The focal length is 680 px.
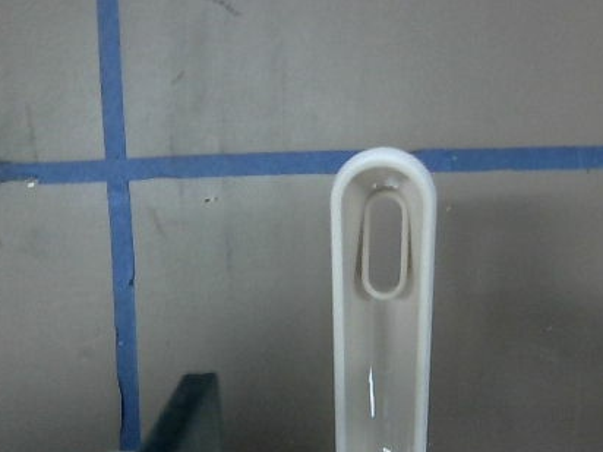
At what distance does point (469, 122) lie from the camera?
11.05 inches

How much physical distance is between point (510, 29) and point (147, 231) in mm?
180

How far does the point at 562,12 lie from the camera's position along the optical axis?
273 millimetres

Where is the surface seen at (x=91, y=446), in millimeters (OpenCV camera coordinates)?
(-94, 100, 316)

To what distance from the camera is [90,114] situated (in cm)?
31.4

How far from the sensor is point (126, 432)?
1.025ft

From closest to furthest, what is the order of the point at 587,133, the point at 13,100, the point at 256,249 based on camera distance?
the point at 587,133, the point at 256,249, the point at 13,100

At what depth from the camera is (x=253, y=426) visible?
0.984 ft

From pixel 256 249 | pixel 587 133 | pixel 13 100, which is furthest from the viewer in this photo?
pixel 13 100

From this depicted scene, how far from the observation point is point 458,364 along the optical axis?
282 mm

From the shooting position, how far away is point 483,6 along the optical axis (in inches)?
10.98

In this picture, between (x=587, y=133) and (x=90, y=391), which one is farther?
(x=90, y=391)

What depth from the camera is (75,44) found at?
1.034 feet

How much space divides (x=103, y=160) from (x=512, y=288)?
0.620 ft

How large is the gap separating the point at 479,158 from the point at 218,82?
11.8cm

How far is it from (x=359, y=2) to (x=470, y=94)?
0.203 ft

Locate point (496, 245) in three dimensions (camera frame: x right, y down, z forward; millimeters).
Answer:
(82, 8, 279)

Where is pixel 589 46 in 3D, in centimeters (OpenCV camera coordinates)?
(11.9, -7.5, 27.1)

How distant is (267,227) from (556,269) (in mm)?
125

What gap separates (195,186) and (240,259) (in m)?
0.04

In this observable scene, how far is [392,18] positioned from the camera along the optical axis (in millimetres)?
287

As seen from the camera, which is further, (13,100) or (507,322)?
(13,100)

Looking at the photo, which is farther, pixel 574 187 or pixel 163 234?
pixel 163 234
